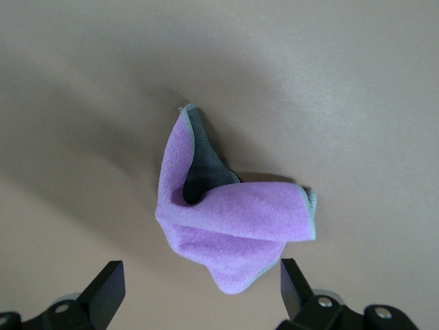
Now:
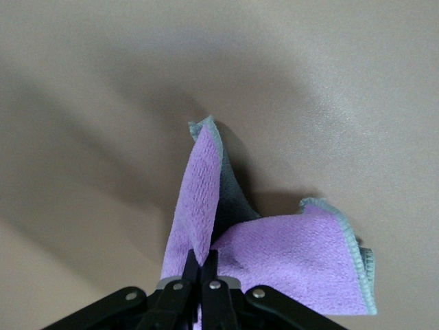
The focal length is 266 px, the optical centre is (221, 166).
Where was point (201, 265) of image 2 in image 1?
on the gripper
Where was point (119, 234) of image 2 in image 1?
[133, 196]
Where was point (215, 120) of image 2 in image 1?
[201, 102]
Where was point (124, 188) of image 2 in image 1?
[135, 158]
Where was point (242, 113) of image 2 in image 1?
[220, 95]
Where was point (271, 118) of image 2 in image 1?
[242, 98]
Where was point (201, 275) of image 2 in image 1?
on the gripper
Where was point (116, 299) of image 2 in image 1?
on the gripper
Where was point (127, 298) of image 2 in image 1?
on the gripper
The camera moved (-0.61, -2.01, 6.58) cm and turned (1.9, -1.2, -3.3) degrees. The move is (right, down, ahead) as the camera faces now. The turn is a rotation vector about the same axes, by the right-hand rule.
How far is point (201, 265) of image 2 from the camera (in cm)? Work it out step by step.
In image 1: it moves with the camera, so can't triangulate
Depth by eye ≈ 14.0 cm
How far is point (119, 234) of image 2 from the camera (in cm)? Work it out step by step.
In image 1: (133, 196)
Lens distortion: small
With the camera's turn undone = (133, 196) rotated by (-1.9, 1.2, 3.3) degrees = (137, 200)
Disparity in y = 200 - 234 = -34 px
Pixels from centre = 200 - 166 = 34 px
Depth = (focal length × move down - pixels from centre × move ahead) / disparity = (266 × (-2.01) - 34 × 6.58) / (-34) = (-534.66 - 223.72) / (-34) = -758.38 / (-34) = 22.3 cm
